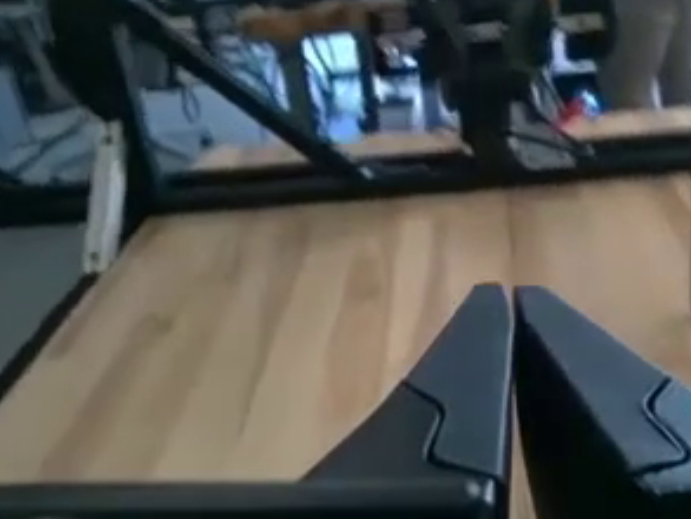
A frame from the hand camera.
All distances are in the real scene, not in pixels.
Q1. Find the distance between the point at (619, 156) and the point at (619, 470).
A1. 74.1 cm.

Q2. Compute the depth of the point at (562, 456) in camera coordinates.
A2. 8.1 cm.

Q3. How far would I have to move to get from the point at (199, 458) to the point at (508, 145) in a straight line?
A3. 44.4 cm.

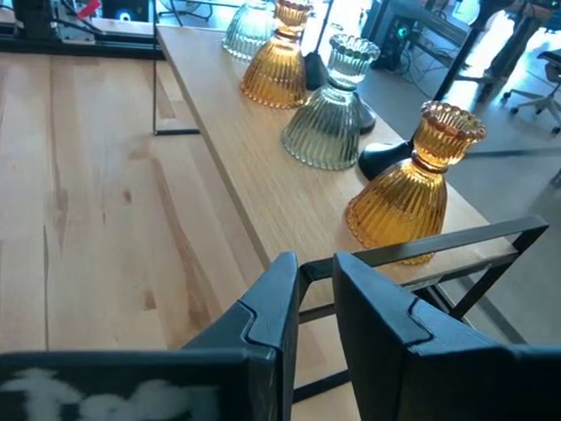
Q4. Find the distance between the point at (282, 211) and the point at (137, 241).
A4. 20.4 cm.

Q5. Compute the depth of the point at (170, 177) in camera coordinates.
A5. 47.7 cm.

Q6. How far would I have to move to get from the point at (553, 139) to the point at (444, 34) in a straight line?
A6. 133.0 cm.

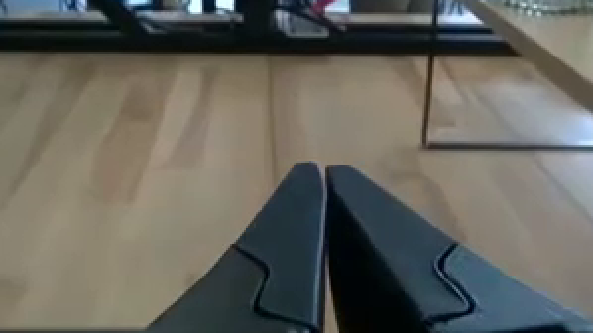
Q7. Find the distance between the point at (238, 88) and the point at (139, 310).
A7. 33.9 cm.

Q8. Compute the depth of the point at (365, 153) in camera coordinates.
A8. 52.9 cm.

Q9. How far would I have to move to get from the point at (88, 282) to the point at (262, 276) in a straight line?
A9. 33.2 cm.

